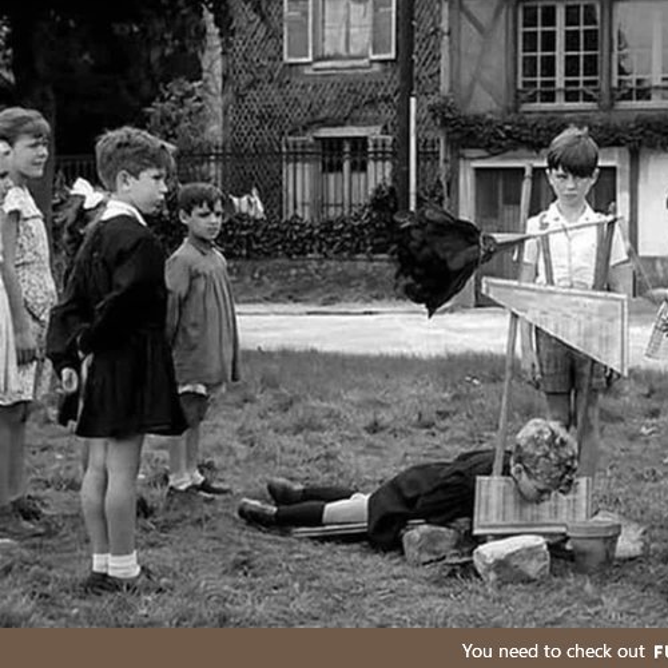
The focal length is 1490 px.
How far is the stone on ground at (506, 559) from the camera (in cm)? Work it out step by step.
Endpoints: (474, 567), (550, 554)
Actual span ~ 25.9 cm
Apparent span = sqrt((550 - 474)**2 + (567 - 554)**2) = 77 px
Depth = focal length * actual span / apparent span = 1490 * 25.9 / 77 = 501.2 cm
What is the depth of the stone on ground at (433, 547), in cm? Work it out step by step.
Endpoints: (401, 544), (457, 544)
Actual span ~ 20.0 cm
Apparent span = 457 - 401 = 56 px
Depth = focal length * actual span / apparent span = 1490 * 20.0 / 56 = 532.1 cm
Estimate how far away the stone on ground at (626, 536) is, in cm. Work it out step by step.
Endpoints: (616, 513), (616, 560)
Actual span ~ 17.3 cm
Apparent span = 560 - 513 = 47 px
Depth = focal length * actual span / apparent span = 1490 * 17.3 / 47 = 548.4 cm
